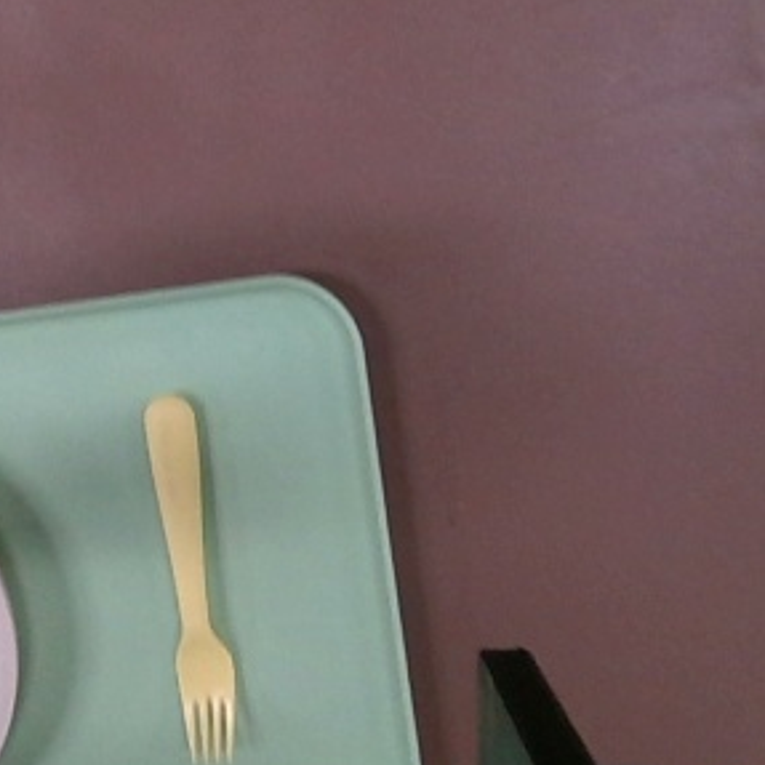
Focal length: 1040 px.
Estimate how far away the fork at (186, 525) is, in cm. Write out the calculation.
Actual size ≈ 16.5 cm
Edge pixels: (169, 394), (218, 762)
Apparent size = √((218 − 169)² + (762 − 394)²) = 371 px
Depth = focal length × actual size ÷ apparent size = 1040 × 16.5 ÷ 371 = 46.3 cm
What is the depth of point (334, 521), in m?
0.432
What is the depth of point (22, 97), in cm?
45.0
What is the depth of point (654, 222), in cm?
39.2
